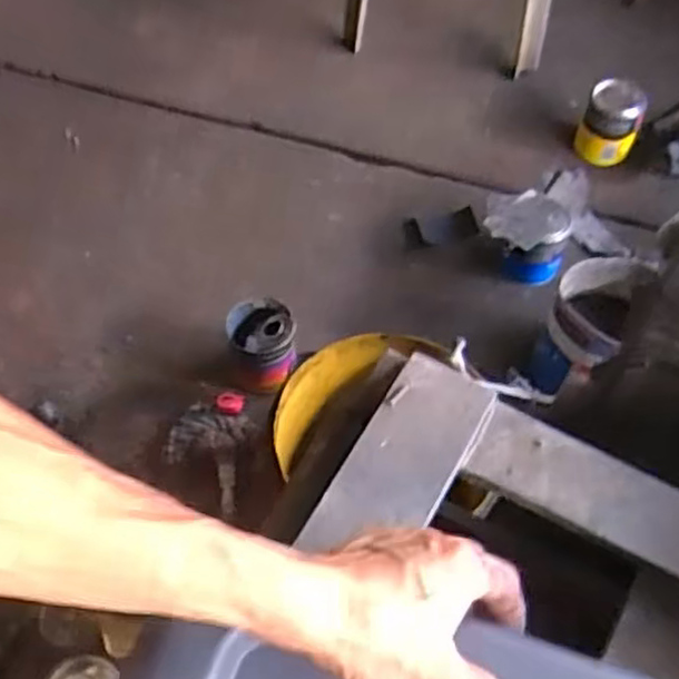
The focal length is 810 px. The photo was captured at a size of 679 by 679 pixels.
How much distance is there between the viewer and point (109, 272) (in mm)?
1401

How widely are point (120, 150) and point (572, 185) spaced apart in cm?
87.8

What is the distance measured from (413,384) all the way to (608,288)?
0.770 meters

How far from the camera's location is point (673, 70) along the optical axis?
6.061 feet

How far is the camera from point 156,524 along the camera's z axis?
0.319 metres

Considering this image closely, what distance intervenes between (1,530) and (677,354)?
542 mm

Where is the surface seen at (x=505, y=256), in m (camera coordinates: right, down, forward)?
(0.284, -0.142, 1.391)

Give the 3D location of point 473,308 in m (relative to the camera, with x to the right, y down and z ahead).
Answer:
(0.226, -0.052, 1.372)

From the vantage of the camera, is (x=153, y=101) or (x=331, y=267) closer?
(x=331, y=267)

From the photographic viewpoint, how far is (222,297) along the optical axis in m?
1.384

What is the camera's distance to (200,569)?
0.323 m

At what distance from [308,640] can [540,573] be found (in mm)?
351

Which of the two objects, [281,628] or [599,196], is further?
[599,196]

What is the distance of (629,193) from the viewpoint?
1.529 metres

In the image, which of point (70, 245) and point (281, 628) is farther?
point (70, 245)

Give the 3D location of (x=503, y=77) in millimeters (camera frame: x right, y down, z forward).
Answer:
(338, -541, 1688)

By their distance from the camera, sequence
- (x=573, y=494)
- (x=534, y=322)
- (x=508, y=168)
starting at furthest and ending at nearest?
1. (x=508, y=168)
2. (x=534, y=322)
3. (x=573, y=494)

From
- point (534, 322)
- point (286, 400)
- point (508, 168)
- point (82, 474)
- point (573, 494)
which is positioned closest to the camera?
point (82, 474)

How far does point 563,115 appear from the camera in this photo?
1.560 metres

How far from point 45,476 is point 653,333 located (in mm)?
515

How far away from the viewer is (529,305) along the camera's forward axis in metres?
1.364

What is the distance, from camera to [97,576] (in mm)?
315

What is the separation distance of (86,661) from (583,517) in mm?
677
